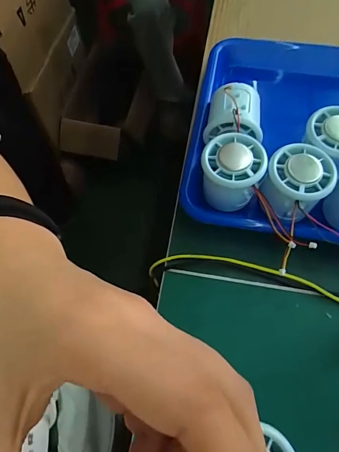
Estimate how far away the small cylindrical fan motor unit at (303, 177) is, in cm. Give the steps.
Edge pixels: (272, 209), (329, 156)
True size: about 7.0 cm
Size in pixels = sqrt((329 - 272)^2 + (209 - 156)^2) = 78 px
Focal length: about 350 px
Distance from the camera = focal length * true size / size in pixels = 350 * 7.0 / 78 = 31.4 cm
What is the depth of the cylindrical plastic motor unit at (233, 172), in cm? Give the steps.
Edge pixels: (233, 132), (233, 212)
True size: about 7.4 cm
Size in pixels = 212 - 132 = 80 px
Distance from the camera = focal length * true size / size in pixels = 350 * 7.4 / 80 = 32.4 cm
